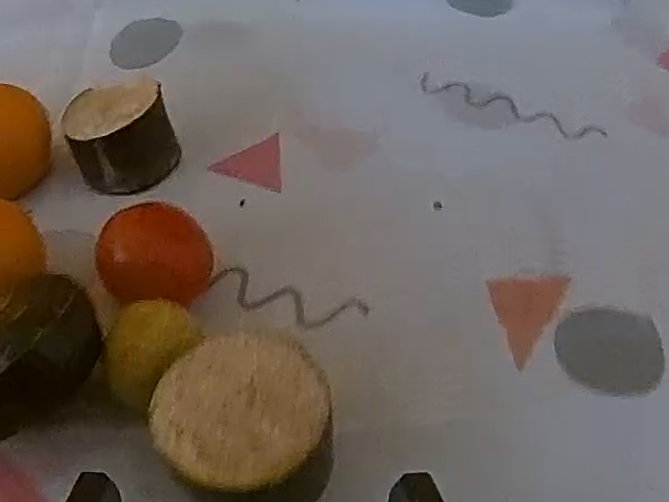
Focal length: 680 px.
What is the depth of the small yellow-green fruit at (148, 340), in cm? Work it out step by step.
True size: about 2.4 cm
Edges: (110, 389), (177, 304)
Size in the image = sqrt((177 - 110)^2 + (389 - 304)^2) = 108 px
Distance = focal length * true size / size in the image = 680 * 2.4 / 108 = 15.1 cm
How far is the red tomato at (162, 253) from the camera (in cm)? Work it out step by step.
True size: about 3.0 cm
Edges: (95, 251), (212, 255)
Size in the image = sqrt((212 - 95)^2 + (255 - 251)^2) = 117 px
Distance = focal length * true size / size in the image = 680 * 3.0 / 117 = 17.4 cm
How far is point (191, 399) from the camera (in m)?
0.131
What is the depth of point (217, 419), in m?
0.128
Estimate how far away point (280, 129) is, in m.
0.218
